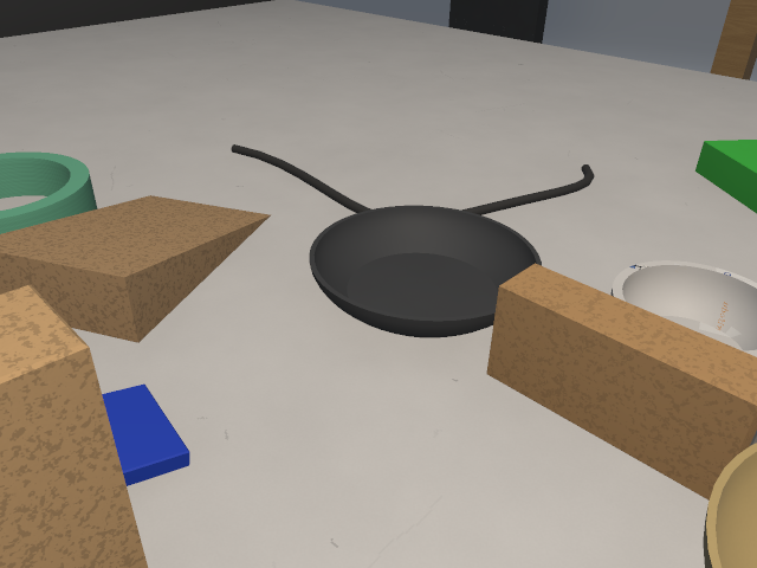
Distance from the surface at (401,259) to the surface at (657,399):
15.4 centimeters
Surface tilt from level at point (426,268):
0°
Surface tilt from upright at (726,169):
0°
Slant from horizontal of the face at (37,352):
0°
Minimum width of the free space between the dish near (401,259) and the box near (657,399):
0.5 centimeters
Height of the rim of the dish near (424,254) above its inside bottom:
1.9 centimeters
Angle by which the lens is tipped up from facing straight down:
58°
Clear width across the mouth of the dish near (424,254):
10.1 centimeters
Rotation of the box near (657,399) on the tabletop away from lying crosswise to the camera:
44°
